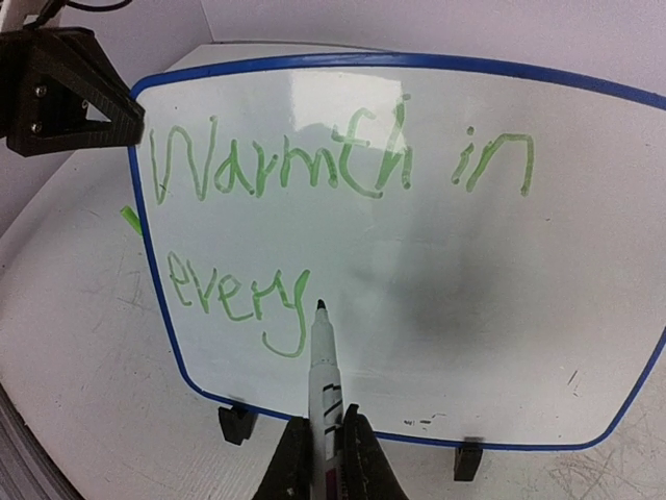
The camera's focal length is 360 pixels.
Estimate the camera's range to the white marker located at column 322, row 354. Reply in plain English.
Somewhere near 111 millimeters.
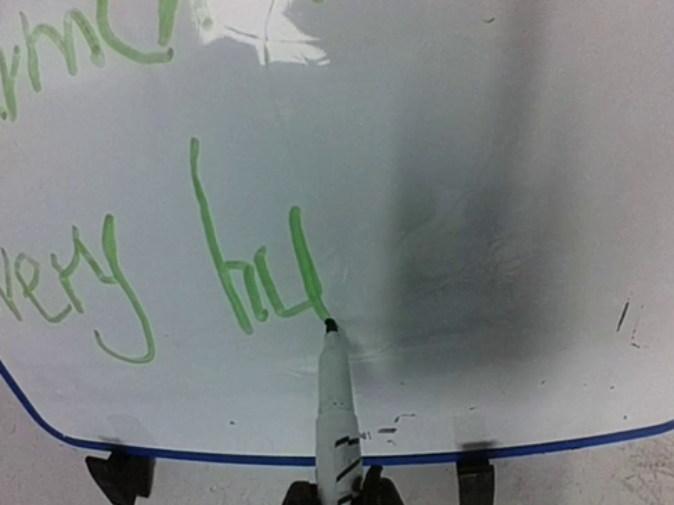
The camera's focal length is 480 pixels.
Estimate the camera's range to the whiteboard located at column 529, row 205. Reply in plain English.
Somewhere near 113 millimeters.
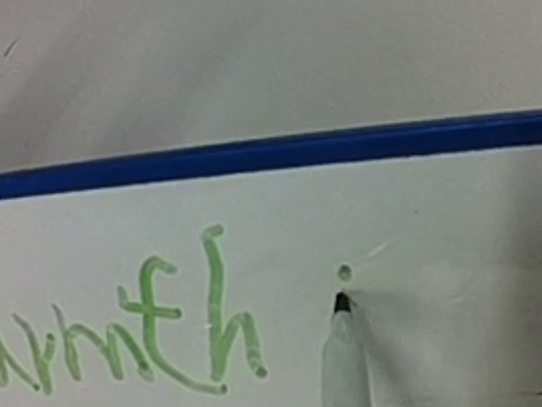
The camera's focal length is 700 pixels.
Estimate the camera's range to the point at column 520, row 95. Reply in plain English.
Somewhere near 380 millimeters.
